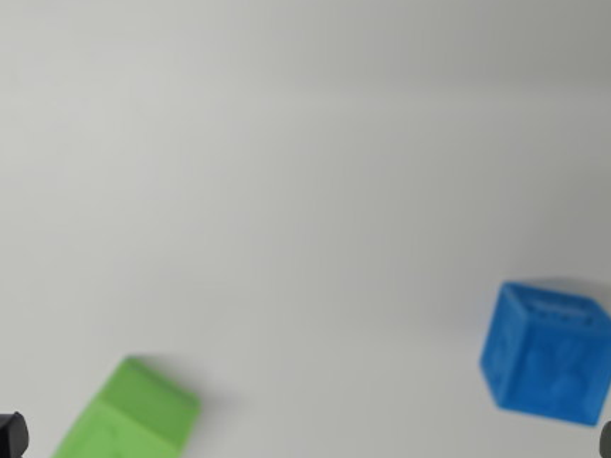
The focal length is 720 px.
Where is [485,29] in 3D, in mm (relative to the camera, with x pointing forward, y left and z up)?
(376, -94, 104)

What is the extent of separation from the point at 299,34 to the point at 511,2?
11.0cm

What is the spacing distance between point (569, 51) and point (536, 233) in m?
0.099

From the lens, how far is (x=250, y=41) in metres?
0.384

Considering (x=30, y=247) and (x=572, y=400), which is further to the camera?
(x=30, y=247)

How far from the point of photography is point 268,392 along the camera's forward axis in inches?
17.14

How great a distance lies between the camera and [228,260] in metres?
0.415

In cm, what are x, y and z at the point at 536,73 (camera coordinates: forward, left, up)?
(38.1, -12.3, 8.3)

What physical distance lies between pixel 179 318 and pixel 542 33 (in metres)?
0.256

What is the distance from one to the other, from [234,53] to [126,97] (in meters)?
0.063

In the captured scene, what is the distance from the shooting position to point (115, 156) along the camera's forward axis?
0.403 m

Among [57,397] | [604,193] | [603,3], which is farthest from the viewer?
[57,397]

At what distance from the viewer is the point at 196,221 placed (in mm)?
410

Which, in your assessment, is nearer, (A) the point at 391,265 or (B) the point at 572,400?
(B) the point at 572,400

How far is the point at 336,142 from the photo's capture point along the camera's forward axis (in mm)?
395

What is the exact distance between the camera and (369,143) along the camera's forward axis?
0.394 meters

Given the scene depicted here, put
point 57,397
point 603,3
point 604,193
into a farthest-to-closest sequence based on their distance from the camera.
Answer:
point 57,397
point 604,193
point 603,3

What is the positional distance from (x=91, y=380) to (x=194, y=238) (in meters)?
0.112

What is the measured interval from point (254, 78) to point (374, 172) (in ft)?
0.271

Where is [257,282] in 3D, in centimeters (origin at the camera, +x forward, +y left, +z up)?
(41.8, 2.8, -3.1)

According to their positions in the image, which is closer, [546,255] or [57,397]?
[546,255]

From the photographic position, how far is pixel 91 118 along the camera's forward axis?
0.398 meters

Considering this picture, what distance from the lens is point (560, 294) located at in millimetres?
408
